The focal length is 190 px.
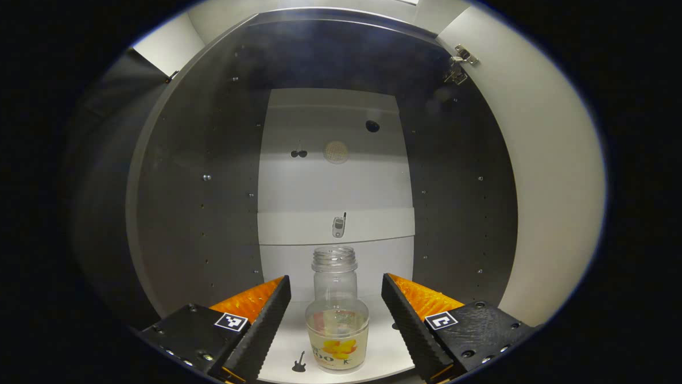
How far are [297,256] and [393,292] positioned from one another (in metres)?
0.257

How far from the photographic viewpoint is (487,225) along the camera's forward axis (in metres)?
0.182

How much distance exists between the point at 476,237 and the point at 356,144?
1.016 feet

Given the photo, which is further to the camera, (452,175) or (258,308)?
(452,175)

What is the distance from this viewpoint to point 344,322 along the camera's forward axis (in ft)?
0.379

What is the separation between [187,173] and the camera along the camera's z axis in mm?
117

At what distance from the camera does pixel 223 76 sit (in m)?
0.142

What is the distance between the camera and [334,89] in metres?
0.409

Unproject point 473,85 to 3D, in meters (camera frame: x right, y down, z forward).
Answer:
(0.189, -0.173, 0.167)

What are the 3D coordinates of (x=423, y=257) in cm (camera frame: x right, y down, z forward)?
(17.2, 15.3, 33.0)

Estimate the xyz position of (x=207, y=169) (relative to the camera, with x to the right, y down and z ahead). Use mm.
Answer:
(-138, -28, 153)

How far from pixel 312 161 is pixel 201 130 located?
24.7 cm

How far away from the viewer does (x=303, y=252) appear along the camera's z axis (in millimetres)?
335

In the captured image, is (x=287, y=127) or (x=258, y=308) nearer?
(x=258, y=308)

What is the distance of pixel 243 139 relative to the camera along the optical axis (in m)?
0.254

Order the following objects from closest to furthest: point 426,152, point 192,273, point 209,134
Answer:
1. point 192,273
2. point 209,134
3. point 426,152

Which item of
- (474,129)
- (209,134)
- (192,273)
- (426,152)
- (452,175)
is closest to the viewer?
(192,273)

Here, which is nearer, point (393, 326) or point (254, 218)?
point (393, 326)

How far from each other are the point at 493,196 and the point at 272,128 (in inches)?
16.73

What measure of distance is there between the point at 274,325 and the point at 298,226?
0.839ft

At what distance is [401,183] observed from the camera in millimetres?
392

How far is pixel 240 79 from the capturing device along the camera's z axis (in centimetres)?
19.5

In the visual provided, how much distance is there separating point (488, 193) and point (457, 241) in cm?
10.6
